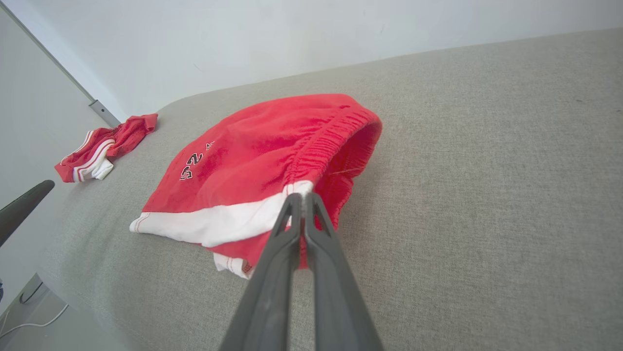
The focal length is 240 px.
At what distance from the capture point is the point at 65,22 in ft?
2.528

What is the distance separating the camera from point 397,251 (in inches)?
6.82

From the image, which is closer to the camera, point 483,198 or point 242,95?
point 483,198

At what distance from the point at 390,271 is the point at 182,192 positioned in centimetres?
23.6

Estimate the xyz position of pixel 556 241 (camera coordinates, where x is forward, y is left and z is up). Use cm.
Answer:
(14.3, -15.3, -4.1)

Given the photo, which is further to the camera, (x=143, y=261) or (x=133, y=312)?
(x=143, y=261)

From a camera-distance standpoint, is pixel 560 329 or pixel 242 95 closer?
pixel 560 329

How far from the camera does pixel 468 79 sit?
265 millimetres

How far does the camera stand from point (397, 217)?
0.613 ft

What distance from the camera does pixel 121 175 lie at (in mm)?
404

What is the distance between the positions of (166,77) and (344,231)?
0.903m

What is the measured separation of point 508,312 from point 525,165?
0.109 metres

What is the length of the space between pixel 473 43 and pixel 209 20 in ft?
2.041

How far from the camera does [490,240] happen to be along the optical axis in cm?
15.6

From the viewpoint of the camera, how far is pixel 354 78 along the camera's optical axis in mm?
350

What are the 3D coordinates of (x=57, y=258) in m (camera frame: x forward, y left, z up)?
(0.343, 0.388, -0.127)

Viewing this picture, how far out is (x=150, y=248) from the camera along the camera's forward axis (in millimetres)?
272
